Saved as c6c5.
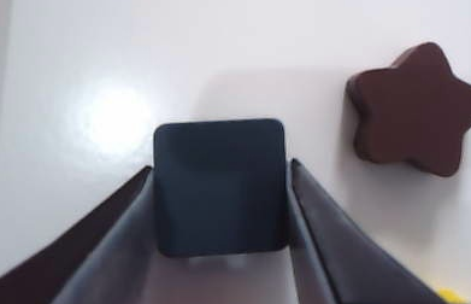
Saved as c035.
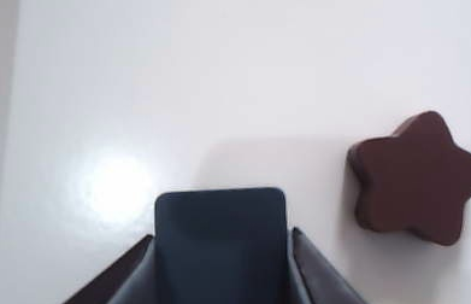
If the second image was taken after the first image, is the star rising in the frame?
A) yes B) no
B) no
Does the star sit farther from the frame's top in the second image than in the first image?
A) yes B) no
A) yes
